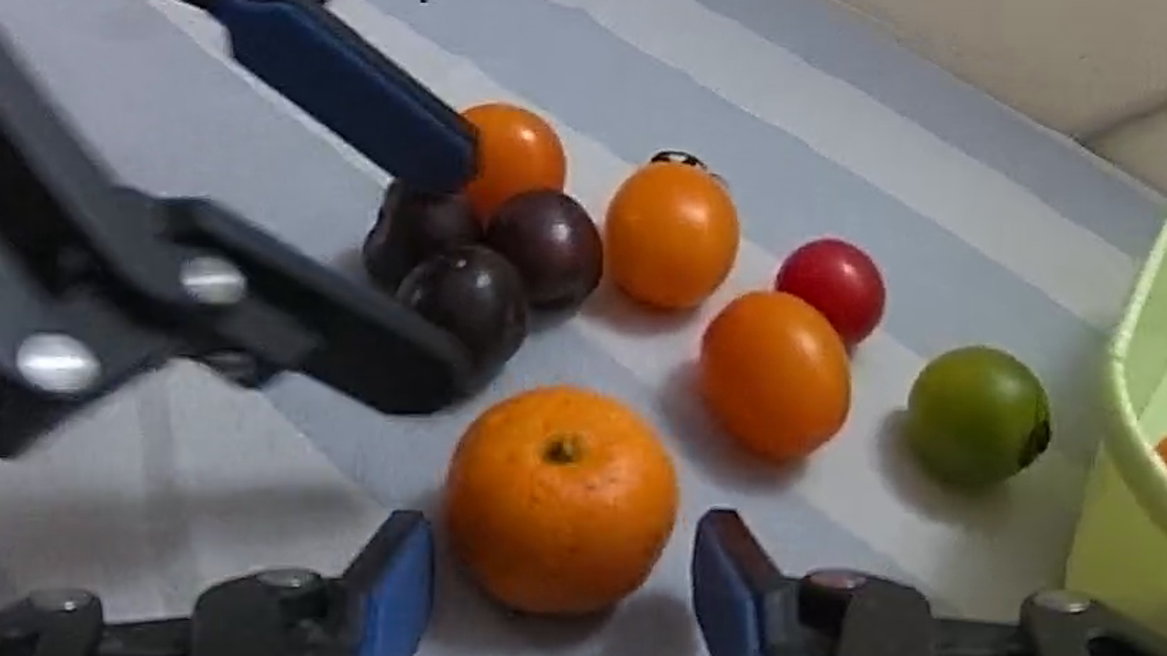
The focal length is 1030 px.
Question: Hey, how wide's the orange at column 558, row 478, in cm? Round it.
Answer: 3 centimetres

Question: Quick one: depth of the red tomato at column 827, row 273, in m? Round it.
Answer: 0.22 metres

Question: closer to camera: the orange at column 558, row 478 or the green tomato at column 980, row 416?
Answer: the orange

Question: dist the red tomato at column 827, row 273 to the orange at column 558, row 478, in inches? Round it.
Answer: 4 inches

